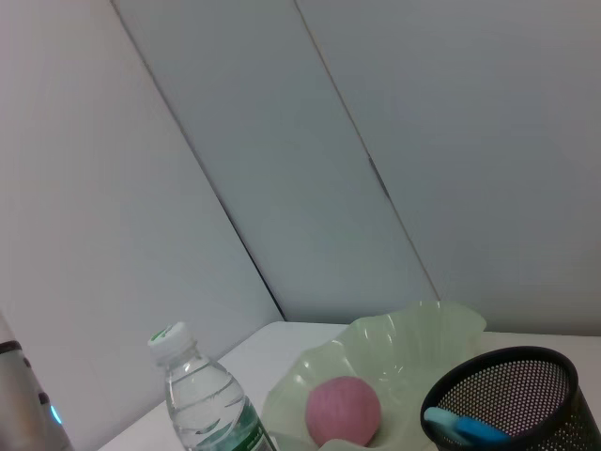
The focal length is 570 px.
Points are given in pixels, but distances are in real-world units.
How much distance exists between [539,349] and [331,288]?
503 millimetres

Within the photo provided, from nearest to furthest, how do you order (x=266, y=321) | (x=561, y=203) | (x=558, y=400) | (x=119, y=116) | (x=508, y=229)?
(x=558, y=400) → (x=561, y=203) → (x=508, y=229) → (x=119, y=116) → (x=266, y=321)

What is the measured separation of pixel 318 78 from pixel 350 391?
1.057 feet

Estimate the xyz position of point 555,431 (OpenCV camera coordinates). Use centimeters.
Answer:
(11.3, 9.3, 26.1)

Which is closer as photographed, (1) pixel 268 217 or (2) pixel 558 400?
(2) pixel 558 400

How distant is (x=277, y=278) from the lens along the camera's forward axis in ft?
3.05

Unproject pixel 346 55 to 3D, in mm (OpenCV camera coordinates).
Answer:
(38, -167, 559)

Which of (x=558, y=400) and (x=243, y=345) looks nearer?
(x=558, y=400)

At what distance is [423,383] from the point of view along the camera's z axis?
541mm

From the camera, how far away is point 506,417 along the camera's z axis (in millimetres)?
336

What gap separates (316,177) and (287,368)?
252 millimetres

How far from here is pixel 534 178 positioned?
0.47 meters

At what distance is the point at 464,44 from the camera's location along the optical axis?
17.91 inches

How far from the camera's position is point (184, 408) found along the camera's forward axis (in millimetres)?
432

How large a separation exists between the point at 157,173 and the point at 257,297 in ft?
0.86

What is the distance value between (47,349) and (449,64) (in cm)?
63.2

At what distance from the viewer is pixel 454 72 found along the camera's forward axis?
47.4 centimetres

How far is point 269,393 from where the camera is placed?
543 millimetres

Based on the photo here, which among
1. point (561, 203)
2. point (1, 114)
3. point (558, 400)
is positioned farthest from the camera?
point (1, 114)

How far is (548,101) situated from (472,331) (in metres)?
0.20

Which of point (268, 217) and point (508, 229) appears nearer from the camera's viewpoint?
point (508, 229)

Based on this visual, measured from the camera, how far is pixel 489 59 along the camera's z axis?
1.460ft

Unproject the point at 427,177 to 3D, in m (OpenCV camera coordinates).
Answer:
(0.118, -0.049, 0.557)
